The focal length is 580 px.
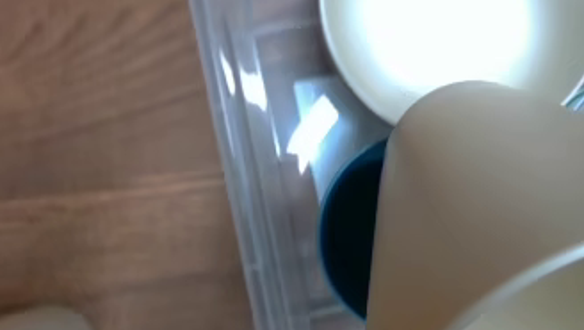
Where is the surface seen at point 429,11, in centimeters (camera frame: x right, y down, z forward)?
(9.6, -10.6, 39.6)

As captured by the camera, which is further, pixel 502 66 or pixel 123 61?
pixel 123 61

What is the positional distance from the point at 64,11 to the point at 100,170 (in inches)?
4.49

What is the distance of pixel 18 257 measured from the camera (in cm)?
43.3

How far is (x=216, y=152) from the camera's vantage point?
0.427 meters

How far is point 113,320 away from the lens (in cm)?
43.0

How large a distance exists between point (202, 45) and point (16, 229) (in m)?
0.228

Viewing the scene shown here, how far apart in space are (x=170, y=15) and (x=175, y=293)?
0.199 meters

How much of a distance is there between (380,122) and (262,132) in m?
0.085

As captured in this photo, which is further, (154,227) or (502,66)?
(154,227)

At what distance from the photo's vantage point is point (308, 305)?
423 mm

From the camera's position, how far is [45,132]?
0.433 meters

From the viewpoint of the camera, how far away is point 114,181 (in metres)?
0.430

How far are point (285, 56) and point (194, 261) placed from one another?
0.161m

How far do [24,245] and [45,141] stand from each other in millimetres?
75

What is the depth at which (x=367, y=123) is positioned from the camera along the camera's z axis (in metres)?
0.418

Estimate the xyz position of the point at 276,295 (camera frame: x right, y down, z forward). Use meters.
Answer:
(-0.007, 0.072, 0.321)

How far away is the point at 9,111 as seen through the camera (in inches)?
17.09

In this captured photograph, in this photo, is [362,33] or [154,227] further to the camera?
[154,227]

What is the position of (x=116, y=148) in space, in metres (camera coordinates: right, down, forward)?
(-0.122, -0.011, 0.430)

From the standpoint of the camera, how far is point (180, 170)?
16.85 inches
